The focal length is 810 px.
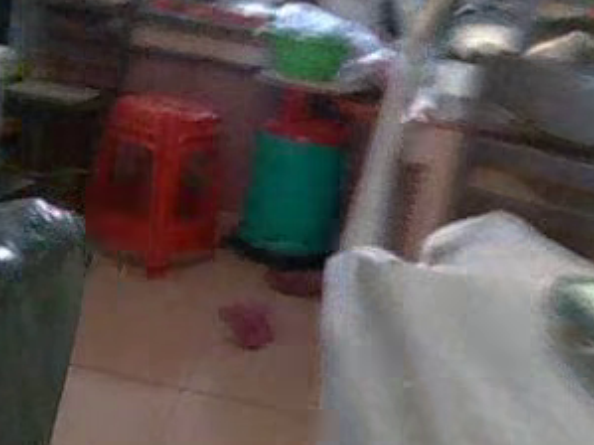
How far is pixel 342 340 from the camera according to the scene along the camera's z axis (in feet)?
1.422

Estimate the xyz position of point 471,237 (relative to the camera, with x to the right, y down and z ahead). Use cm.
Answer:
(23.5, 2.0, 109.0)

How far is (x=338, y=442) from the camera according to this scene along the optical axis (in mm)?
340

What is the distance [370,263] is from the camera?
542 mm

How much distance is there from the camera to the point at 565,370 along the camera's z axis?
0.443 m

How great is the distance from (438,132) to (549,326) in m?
0.752

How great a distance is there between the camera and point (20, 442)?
0.255 feet

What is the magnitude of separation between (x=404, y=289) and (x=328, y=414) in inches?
6.58

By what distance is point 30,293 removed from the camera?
0.078m

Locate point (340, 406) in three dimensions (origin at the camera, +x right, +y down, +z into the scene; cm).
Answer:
(2.0, 8.3, 36.9)

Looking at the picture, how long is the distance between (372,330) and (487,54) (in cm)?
83.6

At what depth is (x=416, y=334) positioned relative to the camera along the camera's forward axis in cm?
45.4

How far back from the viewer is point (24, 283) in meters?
0.077

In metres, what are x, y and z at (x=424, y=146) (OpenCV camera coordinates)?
(0.194, -0.117, 1.235)

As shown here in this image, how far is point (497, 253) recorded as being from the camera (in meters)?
1.051
